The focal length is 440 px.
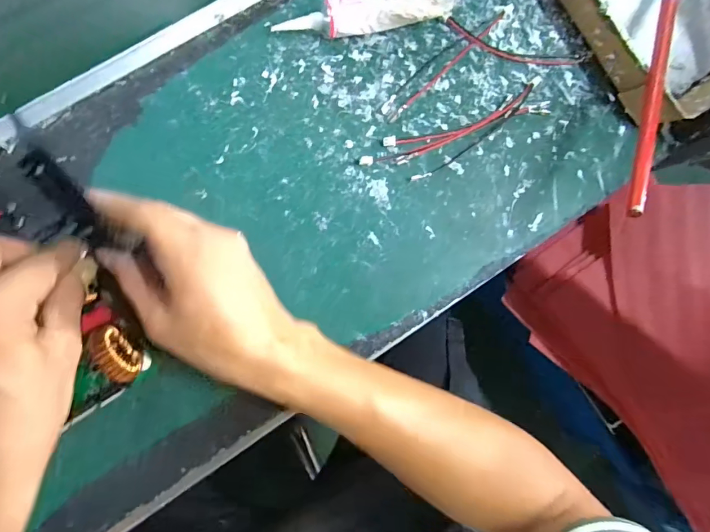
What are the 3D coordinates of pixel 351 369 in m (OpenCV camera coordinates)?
(-0.003, 0.068, 0.290)

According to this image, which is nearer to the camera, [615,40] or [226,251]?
[226,251]

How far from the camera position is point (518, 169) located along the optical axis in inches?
13.85

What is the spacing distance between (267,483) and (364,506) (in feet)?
0.804

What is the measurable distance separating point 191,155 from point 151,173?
31mm

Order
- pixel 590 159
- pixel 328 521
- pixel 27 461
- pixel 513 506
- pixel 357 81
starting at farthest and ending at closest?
pixel 328 521 → pixel 590 159 → pixel 357 81 → pixel 513 506 → pixel 27 461

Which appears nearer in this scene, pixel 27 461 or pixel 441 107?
pixel 27 461

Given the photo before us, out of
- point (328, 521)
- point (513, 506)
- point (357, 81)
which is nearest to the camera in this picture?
point (513, 506)

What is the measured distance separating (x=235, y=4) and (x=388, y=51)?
4.76 inches

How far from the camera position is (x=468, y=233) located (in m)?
0.344

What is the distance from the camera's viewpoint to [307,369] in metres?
0.265

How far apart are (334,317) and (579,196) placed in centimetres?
22.2

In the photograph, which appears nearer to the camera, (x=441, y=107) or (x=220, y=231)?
(x=220, y=231)

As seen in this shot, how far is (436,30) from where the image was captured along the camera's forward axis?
1.122 feet

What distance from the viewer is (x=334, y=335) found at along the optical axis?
325 mm

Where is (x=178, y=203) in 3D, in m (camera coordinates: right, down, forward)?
(-0.128, -0.045, 0.310)

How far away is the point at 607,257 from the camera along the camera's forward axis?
88.6 centimetres

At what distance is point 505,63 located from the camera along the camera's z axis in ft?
1.157

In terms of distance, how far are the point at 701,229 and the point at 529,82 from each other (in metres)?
0.808

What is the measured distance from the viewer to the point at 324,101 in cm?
32.6

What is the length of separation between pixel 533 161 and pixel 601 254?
649mm

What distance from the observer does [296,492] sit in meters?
1.060

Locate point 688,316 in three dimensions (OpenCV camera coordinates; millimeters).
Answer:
(685, 103, 930)
